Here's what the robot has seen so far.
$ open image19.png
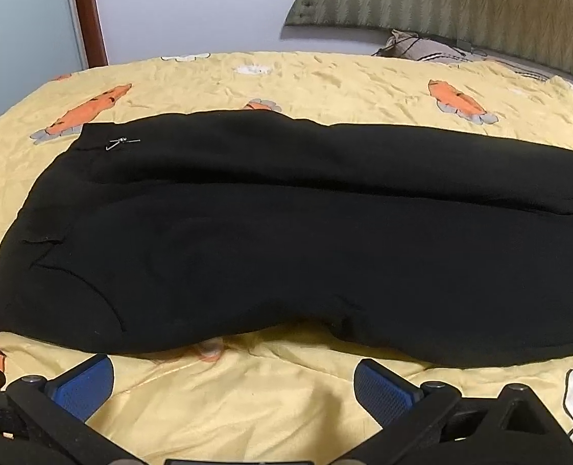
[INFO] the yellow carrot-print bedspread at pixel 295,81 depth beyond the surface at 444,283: 367 millimetres.
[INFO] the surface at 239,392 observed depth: 174 millimetres.
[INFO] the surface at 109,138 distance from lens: 390 millimetres.
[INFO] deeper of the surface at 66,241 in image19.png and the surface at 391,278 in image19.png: The surface at 66,241 in image19.png.
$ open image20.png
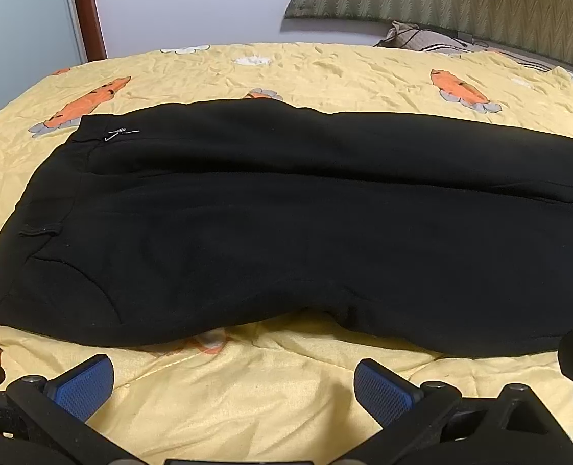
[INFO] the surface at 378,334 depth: 173 millimetres.
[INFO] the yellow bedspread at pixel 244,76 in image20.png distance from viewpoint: 546 millimetres.
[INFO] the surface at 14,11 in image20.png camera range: 791 millimetres.
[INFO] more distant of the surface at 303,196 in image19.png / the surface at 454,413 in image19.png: The surface at 303,196 in image19.png.
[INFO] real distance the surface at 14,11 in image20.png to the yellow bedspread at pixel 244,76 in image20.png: 892 millimetres.
